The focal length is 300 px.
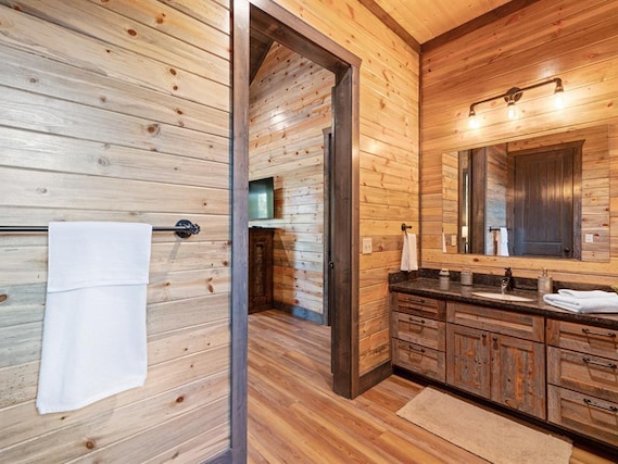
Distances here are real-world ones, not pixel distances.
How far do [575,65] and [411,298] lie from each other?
211 centimetres

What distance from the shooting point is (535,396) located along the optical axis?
192 centimetres

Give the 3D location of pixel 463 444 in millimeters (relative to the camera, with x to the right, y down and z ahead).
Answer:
(924, 1279, 1797)

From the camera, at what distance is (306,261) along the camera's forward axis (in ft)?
13.9

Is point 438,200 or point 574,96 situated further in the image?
point 438,200

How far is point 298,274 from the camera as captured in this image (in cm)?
440

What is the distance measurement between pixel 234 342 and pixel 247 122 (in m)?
1.15

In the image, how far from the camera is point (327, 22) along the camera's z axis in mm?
2062

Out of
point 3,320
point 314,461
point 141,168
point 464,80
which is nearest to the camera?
point 3,320

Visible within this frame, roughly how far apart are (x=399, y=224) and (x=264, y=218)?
2.69 m

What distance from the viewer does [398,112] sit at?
272 centimetres

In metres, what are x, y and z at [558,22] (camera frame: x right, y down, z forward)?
(1.88, -1.58, 2.27)

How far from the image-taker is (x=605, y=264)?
209cm

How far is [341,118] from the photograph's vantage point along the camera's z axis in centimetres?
230

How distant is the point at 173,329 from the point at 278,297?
3.48 m

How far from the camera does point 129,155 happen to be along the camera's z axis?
3.93 ft

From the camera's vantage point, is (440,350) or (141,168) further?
(440,350)

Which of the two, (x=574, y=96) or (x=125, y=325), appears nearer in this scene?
(x=125, y=325)

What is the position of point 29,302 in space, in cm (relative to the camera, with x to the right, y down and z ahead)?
(-95, 24, 99)

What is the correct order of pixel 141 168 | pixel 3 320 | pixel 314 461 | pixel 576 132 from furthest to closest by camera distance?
pixel 576 132
pixel 314 461
pixel 141 168
pixel 3 320

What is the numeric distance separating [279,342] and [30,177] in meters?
2.86

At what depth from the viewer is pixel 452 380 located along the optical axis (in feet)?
7.49

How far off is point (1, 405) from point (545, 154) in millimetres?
3374
